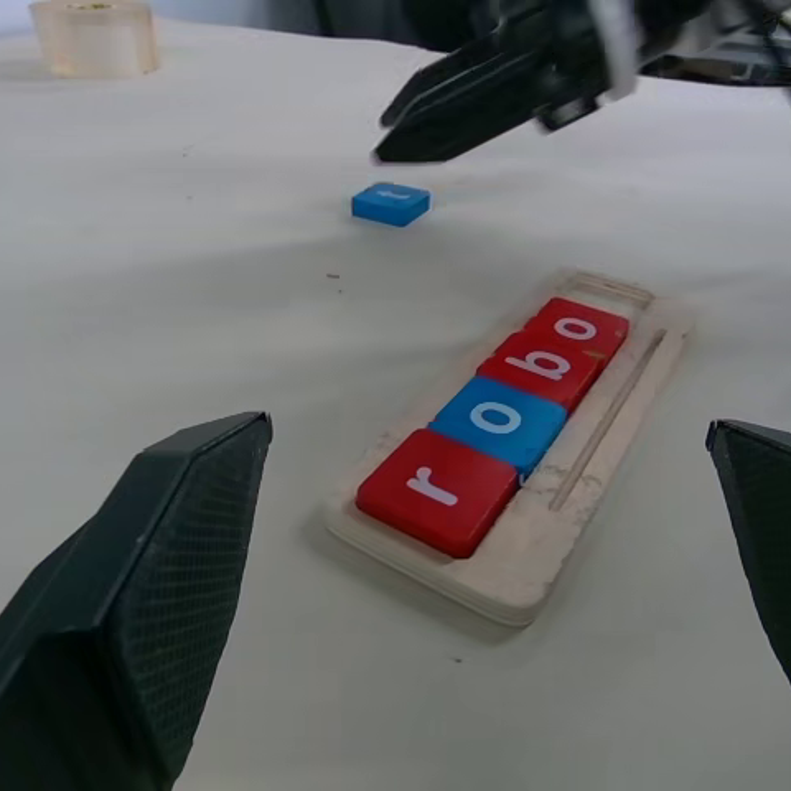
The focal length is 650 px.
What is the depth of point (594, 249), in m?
0.324
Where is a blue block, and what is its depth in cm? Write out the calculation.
Position in the image: (496, 419)
Opposite edges: (456, 397), (549, 445)
Size in pixels = sqrt((549 - 456)^2 + (445 - 397)^2) = 105 px
Actual size: about 3.3 cm
Distance from the camera = focal length * actual size / size in pixels = 650 * 3.3 / 105 = 20.4 cm
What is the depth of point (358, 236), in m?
0.320
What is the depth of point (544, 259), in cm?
31.0
